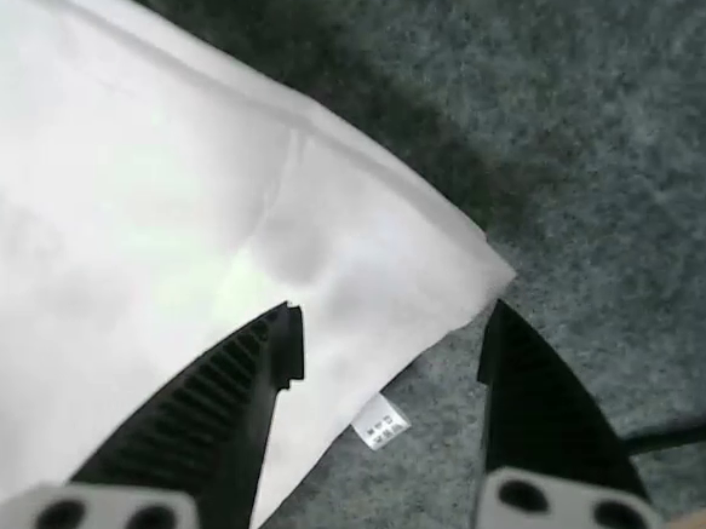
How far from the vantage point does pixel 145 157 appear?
0.139 metres

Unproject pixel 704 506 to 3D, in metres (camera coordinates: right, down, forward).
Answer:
(0.100, 0.069, 0.160)

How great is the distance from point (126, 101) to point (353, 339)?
0.273ft

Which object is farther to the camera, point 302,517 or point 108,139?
point 302,517

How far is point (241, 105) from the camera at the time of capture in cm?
12.9

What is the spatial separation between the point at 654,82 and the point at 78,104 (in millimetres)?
135

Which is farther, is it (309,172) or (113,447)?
(309,172)

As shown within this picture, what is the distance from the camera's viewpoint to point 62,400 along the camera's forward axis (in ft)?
0.595

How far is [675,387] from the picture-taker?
0.477 ft

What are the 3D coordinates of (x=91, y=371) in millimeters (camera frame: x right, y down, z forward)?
(-82, 34, 173)

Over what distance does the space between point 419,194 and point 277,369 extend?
0.051 meters

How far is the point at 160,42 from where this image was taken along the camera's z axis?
12.6cm

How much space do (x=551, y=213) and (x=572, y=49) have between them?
3.7cm

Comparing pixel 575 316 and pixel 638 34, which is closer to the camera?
pixel 638 34

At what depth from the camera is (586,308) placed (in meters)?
0.140

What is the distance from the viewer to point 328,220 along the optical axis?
13.3 cm

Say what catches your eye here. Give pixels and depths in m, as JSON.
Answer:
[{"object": "white shirt", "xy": [179, 208], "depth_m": 0.143}, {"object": "small tag", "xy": [380, 425], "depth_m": 0.162}]

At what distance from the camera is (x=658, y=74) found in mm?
116
